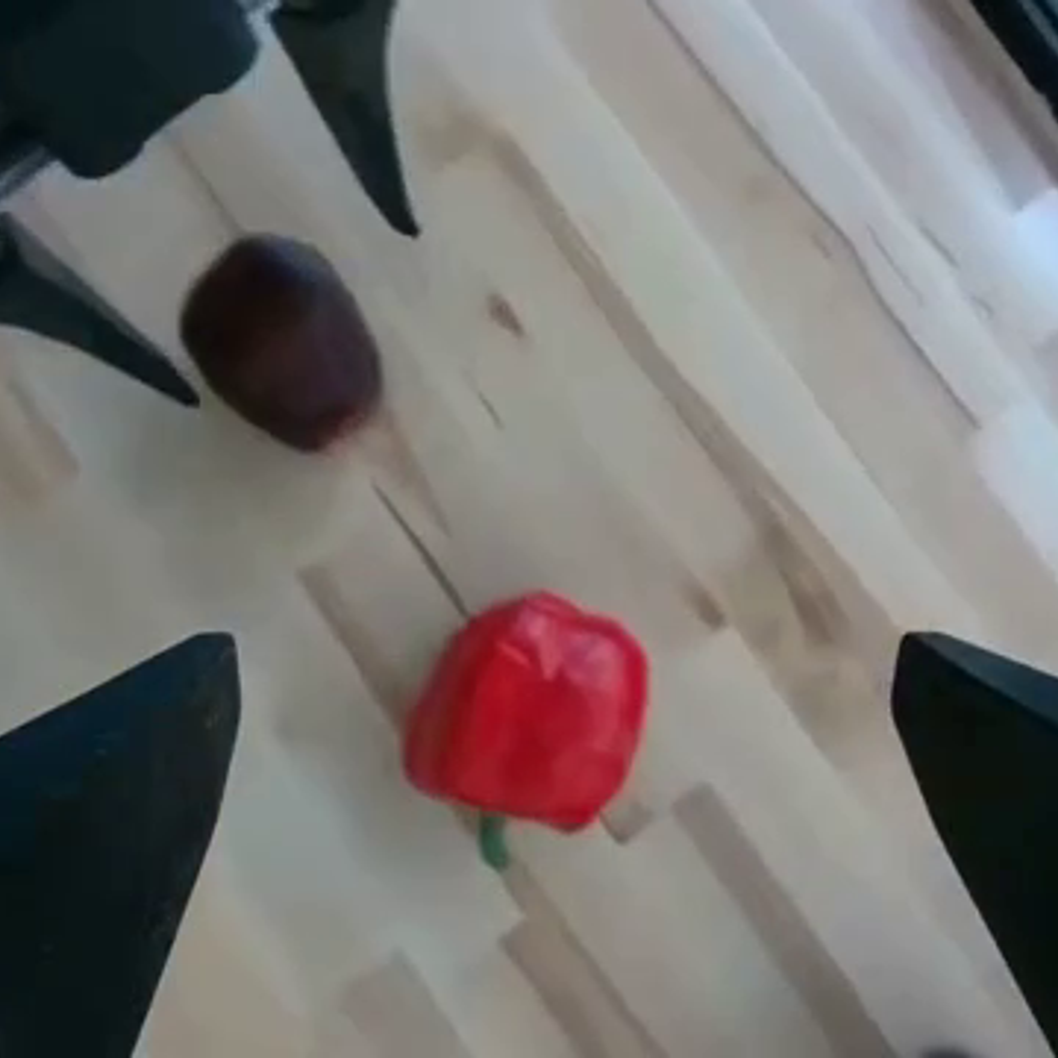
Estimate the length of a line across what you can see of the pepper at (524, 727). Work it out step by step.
Real size ≈ 8.1 cm
Edges: (451, 801), (624, 628)
Apparent size = √((624 - 451)² + (801 - 628)²) = 245 px
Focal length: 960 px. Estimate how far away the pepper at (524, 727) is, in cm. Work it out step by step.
Distance = focal length × real size / apparent size = 960 × 8.1 / 245 = 31.7 cm
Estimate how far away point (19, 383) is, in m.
0.365
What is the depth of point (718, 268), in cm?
41.1
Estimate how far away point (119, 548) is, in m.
0.361
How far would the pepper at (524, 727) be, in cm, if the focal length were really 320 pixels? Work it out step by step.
Distance = focal length × real size / apparent size = 320 × 8.1 / 245 = 10.6 cm
